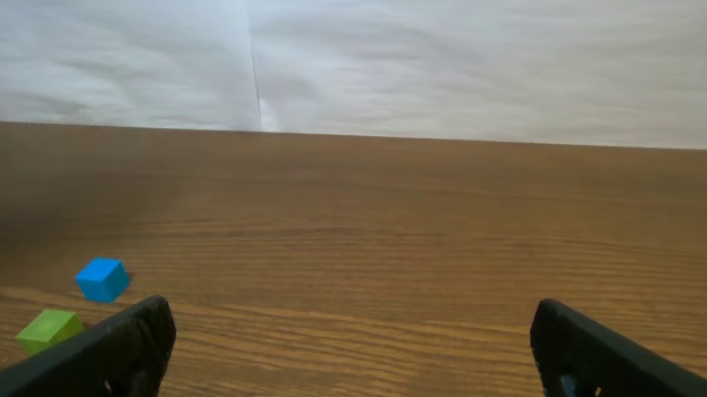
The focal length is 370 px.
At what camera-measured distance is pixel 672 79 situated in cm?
54.2

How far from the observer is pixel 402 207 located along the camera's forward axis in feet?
1.495

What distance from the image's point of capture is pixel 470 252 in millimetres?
383

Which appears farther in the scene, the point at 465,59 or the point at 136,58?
the point at 136,58

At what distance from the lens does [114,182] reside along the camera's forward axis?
507mm

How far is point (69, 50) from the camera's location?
2.031ft

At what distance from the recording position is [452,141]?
24.49 inches

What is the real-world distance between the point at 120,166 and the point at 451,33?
0.523 metres

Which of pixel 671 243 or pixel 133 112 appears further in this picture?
pixel 133 112

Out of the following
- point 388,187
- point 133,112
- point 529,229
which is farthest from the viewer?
point 133,112

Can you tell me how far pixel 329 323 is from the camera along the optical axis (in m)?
0.306

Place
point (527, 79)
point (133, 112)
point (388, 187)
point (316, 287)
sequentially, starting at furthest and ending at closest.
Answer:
point (133, 112) > point (527, 79) > point (388, 187) > point (316, 287)

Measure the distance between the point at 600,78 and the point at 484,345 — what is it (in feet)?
1.557

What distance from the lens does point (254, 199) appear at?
471 millimetres

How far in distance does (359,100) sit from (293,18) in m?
0.157

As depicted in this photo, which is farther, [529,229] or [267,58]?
[267,58]

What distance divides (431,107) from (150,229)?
44.3 centimetres

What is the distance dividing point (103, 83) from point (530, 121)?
727 mm

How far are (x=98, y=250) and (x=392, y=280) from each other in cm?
30.8

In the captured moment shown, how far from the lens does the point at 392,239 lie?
0.402 m

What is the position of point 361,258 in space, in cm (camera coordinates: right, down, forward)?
(0.8, 6.0, 37.6)

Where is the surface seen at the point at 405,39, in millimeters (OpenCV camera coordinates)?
(77, -236, 552)

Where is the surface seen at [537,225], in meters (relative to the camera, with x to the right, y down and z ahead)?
(0.210, 0.031, 0.423)
